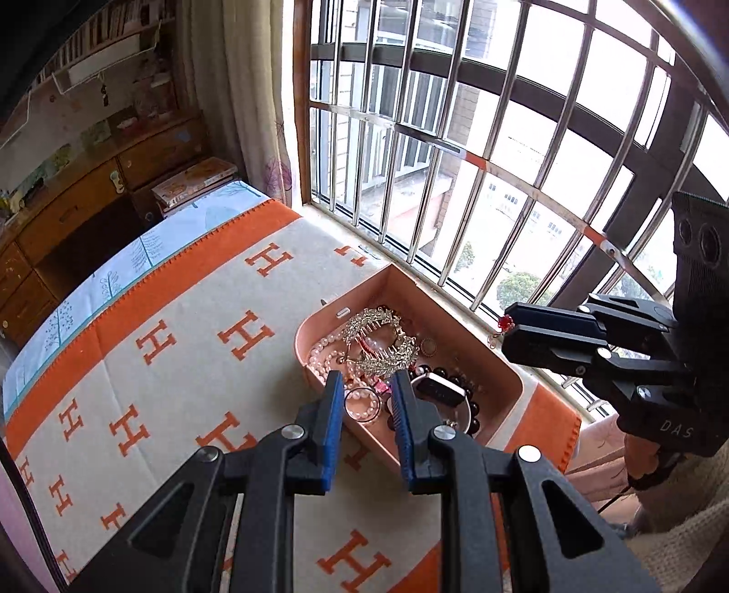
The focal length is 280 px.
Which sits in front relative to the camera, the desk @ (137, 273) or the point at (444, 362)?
point at (444, 362)
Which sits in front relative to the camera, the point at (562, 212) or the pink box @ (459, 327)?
pink box @ (459, 327)
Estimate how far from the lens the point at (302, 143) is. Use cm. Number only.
79.9
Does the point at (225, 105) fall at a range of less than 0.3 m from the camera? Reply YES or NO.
NO
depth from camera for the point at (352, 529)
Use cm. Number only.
17.3
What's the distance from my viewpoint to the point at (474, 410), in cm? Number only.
22.7
